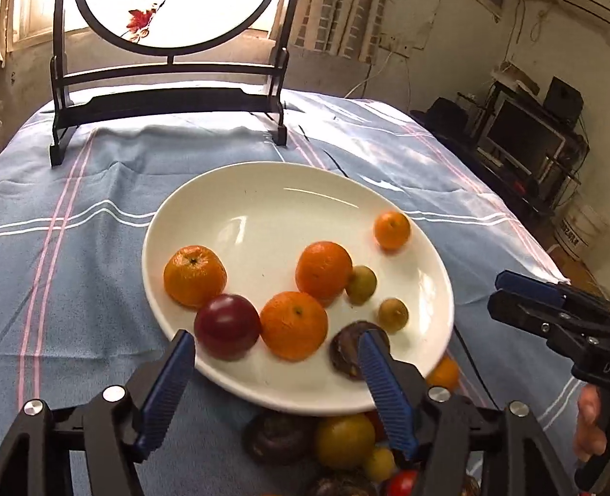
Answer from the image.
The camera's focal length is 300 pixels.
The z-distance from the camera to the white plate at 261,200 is 29.3cm.
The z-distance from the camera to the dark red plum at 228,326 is 15.9cm.
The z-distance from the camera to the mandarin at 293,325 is 17.3cm.
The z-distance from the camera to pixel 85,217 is 22.4cm.
